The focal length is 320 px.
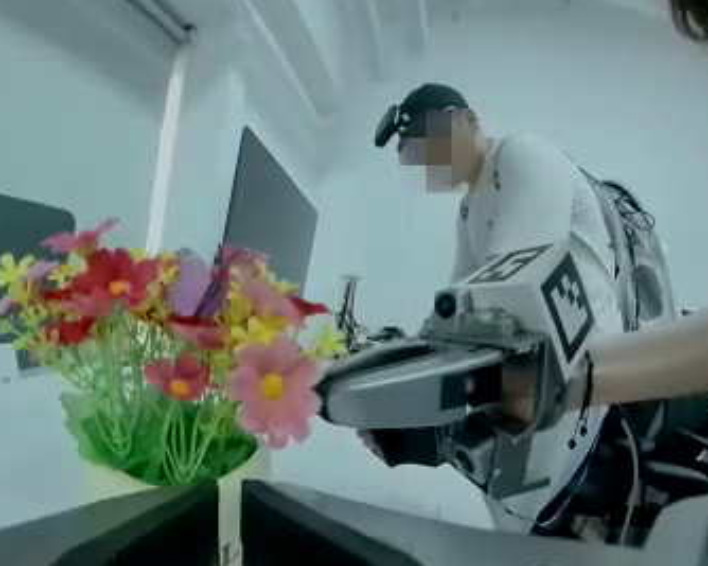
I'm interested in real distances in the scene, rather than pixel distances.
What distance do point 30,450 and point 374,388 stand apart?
1.004ft

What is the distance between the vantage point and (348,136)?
5.650ft

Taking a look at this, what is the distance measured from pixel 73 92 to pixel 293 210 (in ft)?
2.218

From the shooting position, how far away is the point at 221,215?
0.871 meters

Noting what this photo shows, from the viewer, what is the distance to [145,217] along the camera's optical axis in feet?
2.731

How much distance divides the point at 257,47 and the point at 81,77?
69.4cm

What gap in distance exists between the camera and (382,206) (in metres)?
1.683

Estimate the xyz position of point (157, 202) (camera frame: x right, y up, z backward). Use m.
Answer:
(-0.586, 0.274, -0.862)

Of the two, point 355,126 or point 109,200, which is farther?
point 355,126

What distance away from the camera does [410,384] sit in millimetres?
161

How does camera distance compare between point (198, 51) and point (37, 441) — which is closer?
point (37, 441)

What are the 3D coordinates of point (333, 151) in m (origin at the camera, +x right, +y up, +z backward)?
(-0.081, 0.705, -1.723)

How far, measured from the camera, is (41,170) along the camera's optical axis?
48.9 cm

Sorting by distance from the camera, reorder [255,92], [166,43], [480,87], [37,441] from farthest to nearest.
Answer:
1. [480,87]
2. [255,92]
3. [166,43]
4. [37,441]

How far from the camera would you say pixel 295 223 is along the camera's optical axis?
0.942m

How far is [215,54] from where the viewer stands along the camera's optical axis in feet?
3.011

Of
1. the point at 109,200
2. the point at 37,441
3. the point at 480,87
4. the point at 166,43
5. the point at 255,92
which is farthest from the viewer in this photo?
the point at 480,87

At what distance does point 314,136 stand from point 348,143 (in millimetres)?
181

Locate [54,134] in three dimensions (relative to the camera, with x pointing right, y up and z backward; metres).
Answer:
(-0.663, 0.397, -0.512)

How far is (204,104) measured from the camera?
901 mm

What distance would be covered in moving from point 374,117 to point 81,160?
1.471 metres

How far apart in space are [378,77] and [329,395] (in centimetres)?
197.3
